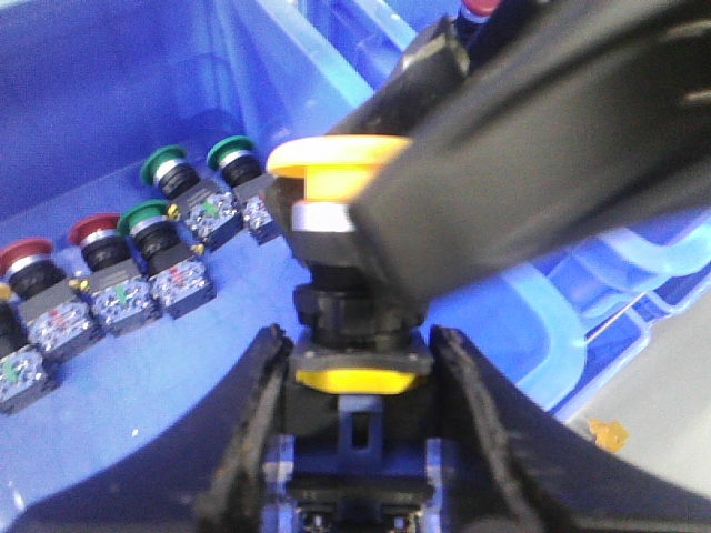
**For this image, determine the depth of the point at x=503, y=393. (in cm) Write numbers in words.**
eight centimetres

**For this image, determine the depth of the point at x=387, y=174. (in cm) Write numbers in words.**
eight centimetres

**For this image, determine the depth of the point at x=148, y=66. (in cm) Write numbers in words.**
thirty-seven centimetres

**For this image, determine the depth of the point at x=439, y=252. (in cm) Write numbers in words.**
eight centimetres

**For this image, determine the depth of the point at x=231, y=192. (in cm) Write numbers in words.**
forty centimetres

**For this image, determine the depth of the point at x=302, y=356. (in cm) Write numbers in words.**
nine centimetres

**From where this photo was taken, how far away is the point at x=498, y=131 in cm? Write numbers in words.**
eight centimetres

